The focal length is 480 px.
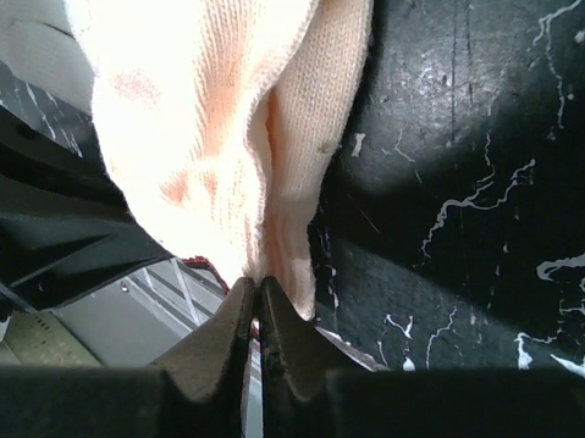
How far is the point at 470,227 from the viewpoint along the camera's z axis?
120 mm

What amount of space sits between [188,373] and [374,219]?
0.272 feet

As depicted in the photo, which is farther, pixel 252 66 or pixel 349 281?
pixel 349 281

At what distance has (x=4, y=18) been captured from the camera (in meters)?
0.217

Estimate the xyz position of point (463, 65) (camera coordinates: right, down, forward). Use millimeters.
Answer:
(35, -32, 100)

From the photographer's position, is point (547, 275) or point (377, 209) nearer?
point (547, 275)

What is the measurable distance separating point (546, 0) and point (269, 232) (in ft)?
0.288

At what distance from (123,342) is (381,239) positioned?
429 mm

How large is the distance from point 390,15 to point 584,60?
39 millimetres

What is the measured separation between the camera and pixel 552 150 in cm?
9.7

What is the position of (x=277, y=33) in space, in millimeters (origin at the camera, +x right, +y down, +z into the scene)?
(-3, -41, 105)

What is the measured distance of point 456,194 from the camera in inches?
4.63

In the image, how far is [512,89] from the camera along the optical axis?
0.315 feet

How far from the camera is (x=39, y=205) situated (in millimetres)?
174

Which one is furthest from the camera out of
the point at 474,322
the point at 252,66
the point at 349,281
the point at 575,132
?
the point at 349,281

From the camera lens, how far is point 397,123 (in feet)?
0.389

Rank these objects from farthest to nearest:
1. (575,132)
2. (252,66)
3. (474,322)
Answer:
(474,322) → (252,66) → (575,132)

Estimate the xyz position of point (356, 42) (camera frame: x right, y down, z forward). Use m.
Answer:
(0.014, -0.039, 0.108)

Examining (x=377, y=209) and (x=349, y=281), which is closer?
(x=377, y=209)

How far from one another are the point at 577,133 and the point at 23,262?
19.8 cm

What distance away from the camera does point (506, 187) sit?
0.108 meters

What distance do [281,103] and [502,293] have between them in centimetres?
7.4

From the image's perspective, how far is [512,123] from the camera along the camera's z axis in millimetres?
99
